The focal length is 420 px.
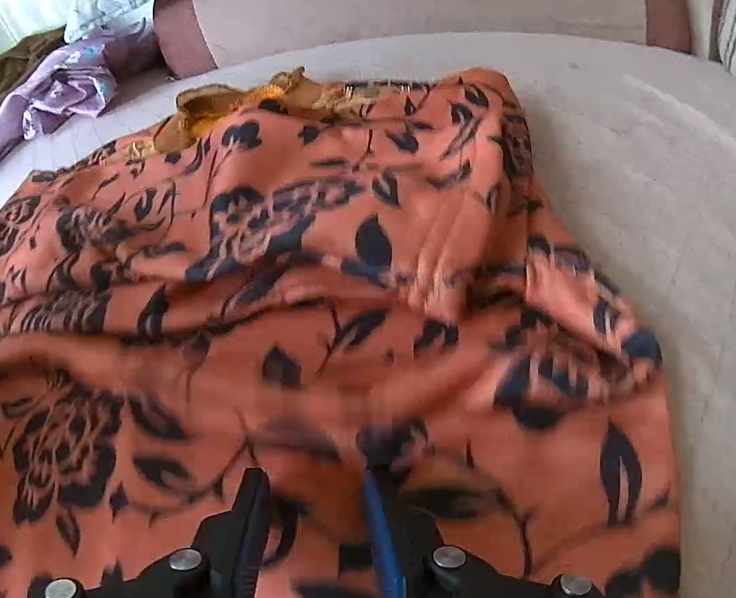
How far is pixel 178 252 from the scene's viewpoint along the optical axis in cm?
16.5

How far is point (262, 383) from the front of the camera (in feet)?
0.451

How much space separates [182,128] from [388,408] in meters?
0.290

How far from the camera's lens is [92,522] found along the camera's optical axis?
0.105 m

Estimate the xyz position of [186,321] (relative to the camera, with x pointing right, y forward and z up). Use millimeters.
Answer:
(-74, 159, -8)

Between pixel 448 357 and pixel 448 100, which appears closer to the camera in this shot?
pixel 448 357

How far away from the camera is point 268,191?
18.2 cm

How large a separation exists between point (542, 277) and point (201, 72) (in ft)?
1.841

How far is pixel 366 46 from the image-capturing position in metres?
0.413

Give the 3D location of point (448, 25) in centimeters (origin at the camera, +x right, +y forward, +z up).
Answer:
(11.2, 44.1, 35.0)

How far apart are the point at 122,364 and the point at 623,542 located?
0.189 meters

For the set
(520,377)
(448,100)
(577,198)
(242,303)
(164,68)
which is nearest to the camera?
(520,377)

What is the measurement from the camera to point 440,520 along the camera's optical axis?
10.1 cm

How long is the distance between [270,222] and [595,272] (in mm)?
122

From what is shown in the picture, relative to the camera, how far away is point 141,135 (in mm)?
311

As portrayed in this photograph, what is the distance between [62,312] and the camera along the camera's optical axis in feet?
0.575

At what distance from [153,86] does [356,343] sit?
0.570 m

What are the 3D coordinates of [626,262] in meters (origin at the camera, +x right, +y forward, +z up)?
(0.117, 0.163, 0.021)

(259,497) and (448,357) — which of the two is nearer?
(259,497)

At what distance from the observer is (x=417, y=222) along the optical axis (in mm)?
140

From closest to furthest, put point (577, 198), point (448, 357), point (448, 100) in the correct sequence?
point (448, 357) < point (577, 198) < point (448, 100)

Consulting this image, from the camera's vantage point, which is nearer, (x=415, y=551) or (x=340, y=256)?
(x=415, y=551)

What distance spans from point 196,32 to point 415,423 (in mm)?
592
